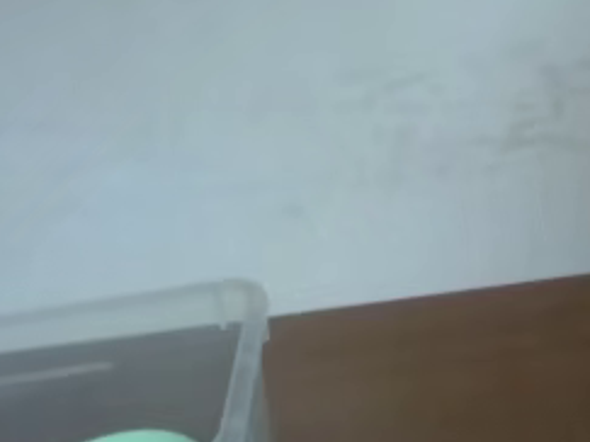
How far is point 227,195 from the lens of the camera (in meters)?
0.68

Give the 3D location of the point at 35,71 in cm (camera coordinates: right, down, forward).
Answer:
(-19.5, -11.6, 65.5)

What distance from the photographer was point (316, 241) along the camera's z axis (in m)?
0.68

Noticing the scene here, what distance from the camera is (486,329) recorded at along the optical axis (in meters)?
0.62

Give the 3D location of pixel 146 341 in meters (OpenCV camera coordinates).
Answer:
(-0.084, 0.070, 0.488)

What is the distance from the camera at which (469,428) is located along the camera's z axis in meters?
0.51

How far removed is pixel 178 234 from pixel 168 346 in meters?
0.22

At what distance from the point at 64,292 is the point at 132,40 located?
0.23 m

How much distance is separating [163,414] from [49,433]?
7.0 cm

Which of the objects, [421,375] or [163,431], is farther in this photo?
[421,375]

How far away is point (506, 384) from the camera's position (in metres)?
0.55

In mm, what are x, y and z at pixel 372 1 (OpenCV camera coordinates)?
(60, -168, 601)

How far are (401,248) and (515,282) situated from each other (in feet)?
0.35

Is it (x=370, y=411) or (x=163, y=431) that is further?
(x=370, y=411)

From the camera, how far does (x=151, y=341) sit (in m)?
0.49

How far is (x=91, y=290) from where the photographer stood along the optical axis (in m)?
0.72

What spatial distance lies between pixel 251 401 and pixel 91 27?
1.199 ft

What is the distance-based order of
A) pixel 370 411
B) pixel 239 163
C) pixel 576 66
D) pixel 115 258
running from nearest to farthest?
1. pixel 370 411
2. pixel 576 66
3. pixel 239 163
4. pixel 115 258

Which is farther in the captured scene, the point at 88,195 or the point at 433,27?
the point at 88,195

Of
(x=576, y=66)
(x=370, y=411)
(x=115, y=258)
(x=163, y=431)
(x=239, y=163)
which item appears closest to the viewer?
(x=163, y=431)

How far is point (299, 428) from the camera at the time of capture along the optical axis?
554 mm

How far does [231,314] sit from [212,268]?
0.754 ft

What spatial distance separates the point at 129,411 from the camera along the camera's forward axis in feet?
1.66
